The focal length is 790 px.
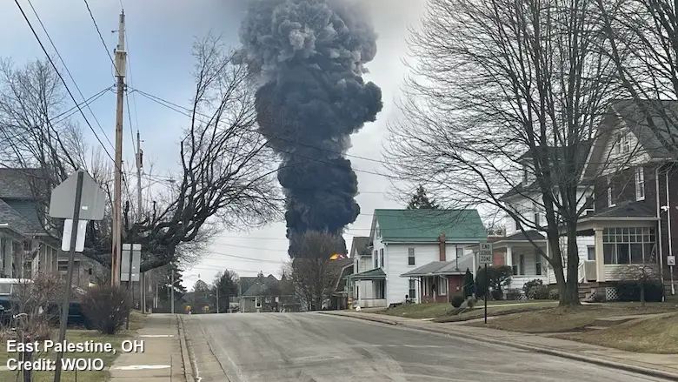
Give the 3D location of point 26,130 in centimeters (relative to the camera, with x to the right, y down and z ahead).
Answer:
(-1233, -237, 3106)

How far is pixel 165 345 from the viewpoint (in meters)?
21.9

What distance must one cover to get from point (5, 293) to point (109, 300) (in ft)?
13.7

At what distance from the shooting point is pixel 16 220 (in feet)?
126

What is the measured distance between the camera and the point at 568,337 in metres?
21.7

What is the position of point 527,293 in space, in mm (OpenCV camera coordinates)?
(10742, 5855, 44938)

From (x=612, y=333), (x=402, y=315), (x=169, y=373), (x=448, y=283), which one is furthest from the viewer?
(x=448, y=283)

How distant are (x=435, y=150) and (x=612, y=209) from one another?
1450 cm

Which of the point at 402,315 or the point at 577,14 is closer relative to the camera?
the point at 577,14

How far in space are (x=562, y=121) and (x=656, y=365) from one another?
10735 mm

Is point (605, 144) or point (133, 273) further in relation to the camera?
point (605, 144)

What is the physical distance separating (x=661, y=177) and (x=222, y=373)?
2698cm

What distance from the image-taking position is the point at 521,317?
2712cm

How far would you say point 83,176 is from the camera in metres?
10.5

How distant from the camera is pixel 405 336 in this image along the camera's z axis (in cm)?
2448

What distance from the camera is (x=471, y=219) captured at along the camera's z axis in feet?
209

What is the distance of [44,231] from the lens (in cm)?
3569

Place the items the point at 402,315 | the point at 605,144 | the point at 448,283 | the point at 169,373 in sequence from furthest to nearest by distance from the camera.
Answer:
the point at 448,283
the point at 402,315
the point at 605,144
the point at 169,373

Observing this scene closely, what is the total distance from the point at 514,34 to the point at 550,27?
5.69 ft

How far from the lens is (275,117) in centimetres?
3509

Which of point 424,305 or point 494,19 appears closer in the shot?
point 494,19

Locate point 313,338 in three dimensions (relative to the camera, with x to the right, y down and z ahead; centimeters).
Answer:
(-77, 439, 2352)

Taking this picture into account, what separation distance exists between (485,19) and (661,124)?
8043mm
